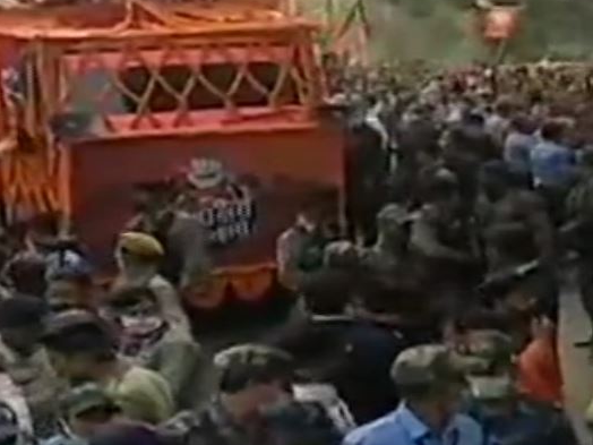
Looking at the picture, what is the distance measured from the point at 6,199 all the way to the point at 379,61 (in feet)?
132

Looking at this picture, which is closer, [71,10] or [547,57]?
[71,10]

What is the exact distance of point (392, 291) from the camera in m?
10.2

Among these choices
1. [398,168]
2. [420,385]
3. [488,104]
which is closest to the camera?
[420,385]

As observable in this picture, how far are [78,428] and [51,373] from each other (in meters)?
1.33

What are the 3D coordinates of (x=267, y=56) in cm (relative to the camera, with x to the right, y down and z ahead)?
(-20, -118, 1923)

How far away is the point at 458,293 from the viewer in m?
10.4

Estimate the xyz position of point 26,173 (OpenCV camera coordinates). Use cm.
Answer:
(-186, -34, 1874)

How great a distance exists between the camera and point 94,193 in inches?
701

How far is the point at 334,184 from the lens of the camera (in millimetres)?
18409

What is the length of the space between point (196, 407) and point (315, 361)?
0.55 m

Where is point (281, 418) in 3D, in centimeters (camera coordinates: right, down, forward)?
(-4, 55, 763)

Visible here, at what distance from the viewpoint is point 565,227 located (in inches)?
639

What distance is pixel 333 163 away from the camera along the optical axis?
728 inches

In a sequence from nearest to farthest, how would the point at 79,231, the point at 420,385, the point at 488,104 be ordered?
the point at 420,385, the point at 79,231, the point at 488,104

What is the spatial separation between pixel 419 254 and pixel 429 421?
16.2ft

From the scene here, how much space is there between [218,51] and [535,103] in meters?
8.55

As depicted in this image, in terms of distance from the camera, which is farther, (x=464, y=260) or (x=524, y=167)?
(x=524, y=167)

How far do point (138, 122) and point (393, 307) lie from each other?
27.3ft

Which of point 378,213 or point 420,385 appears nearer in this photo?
point 420,385

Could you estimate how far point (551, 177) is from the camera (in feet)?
62.9

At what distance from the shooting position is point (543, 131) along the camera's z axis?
68.1 ft

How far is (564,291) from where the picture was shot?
47.0 ft
